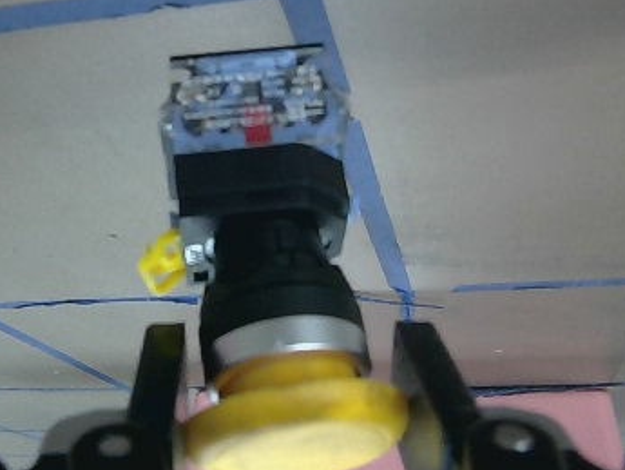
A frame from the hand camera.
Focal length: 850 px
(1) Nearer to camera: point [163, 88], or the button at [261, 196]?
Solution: The button at [261, 196], it seems.
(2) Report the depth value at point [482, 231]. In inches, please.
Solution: Close to 13.2 inches.
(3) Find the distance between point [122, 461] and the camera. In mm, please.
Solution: Somewhere near 106 millimetres.
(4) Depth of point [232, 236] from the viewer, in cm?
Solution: Roughly 15.2 centimetres.
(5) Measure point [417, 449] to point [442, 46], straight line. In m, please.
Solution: Looks like 0.111 metres.
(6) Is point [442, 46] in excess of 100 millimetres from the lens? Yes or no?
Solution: Yes
